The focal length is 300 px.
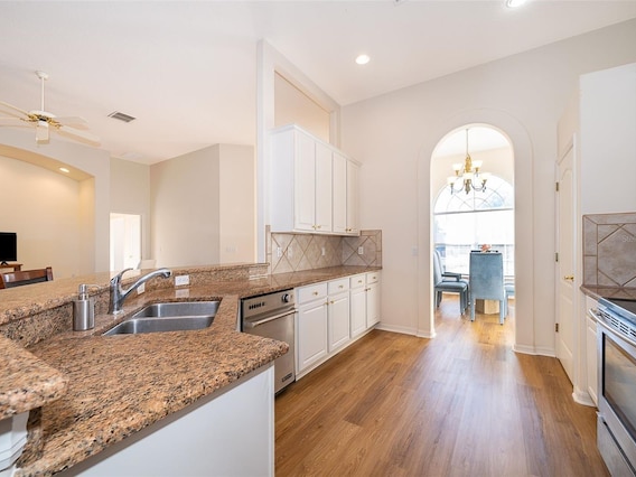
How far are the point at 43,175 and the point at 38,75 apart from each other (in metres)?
3.24

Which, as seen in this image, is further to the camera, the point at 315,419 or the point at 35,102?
the point at 35,102

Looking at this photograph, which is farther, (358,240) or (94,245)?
(94,245)

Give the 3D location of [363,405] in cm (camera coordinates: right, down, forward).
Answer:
(32, 122, 219)

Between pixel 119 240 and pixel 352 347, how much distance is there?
7.05 meters

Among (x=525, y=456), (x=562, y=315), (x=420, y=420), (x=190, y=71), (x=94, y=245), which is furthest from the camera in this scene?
(x=94, y=245)

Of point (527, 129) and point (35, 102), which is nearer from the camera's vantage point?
point (527, 129)

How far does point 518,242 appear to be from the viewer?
10.6ft

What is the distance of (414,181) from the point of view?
380 cm

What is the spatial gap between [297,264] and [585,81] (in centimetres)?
282

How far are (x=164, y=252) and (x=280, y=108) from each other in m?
4.74

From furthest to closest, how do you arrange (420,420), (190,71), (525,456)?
(190,71)
(420,420)
(525,456)

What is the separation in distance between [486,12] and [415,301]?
118 inches

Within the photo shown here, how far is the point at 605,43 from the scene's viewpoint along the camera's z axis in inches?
115

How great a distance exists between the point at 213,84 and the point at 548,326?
471cm

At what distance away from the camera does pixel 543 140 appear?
10.3ft

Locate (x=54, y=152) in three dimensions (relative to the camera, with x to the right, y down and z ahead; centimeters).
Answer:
(-488, -158, 524)

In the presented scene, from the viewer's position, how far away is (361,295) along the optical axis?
3.49 metres

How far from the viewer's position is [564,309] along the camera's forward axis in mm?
2743

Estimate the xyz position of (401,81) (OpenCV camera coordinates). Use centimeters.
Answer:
(103, -196, 377)

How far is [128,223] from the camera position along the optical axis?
24.0 ft

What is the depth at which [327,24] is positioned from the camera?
2750 millimetres

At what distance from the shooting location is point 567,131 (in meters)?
2.65
